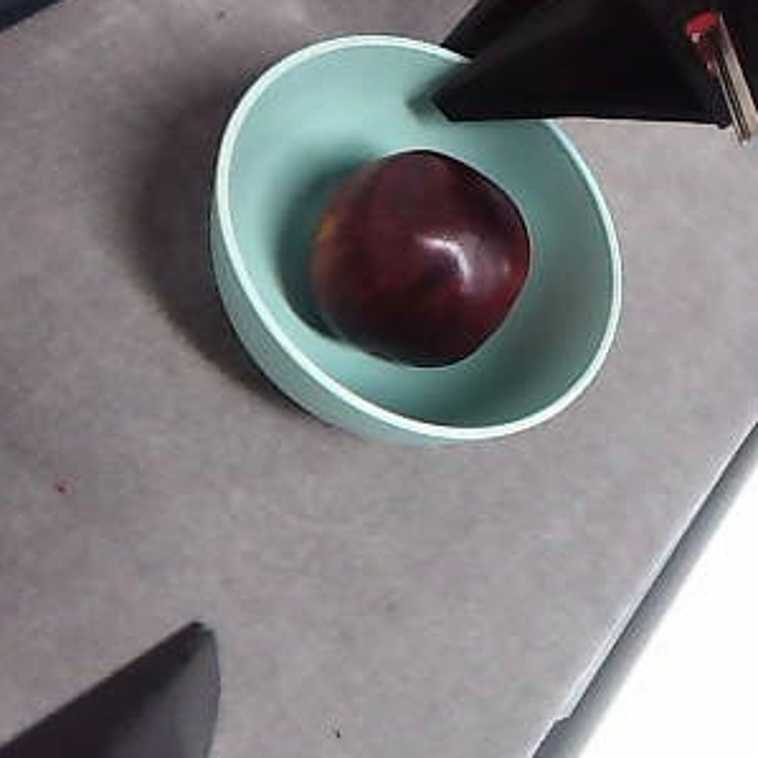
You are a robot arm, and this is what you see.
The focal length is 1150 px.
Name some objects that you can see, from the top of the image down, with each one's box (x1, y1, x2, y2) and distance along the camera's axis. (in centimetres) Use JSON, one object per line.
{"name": "mint green bowl", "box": [213, 35, 621, 444], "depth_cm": 33.8}
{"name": "dark red apple", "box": [309, 150, 530, 368], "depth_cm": 31.0}

